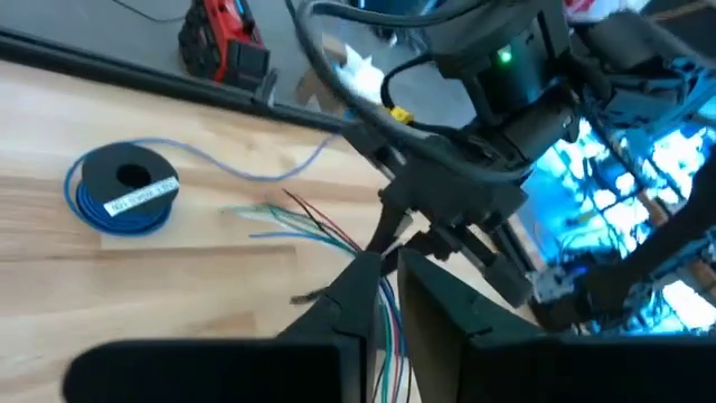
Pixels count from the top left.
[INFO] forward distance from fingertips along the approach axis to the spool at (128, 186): 0.175 m
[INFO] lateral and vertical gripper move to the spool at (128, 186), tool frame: left 0.195 m, down 0.028 m
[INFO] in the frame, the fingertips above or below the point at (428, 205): below
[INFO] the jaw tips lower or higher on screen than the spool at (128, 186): lower
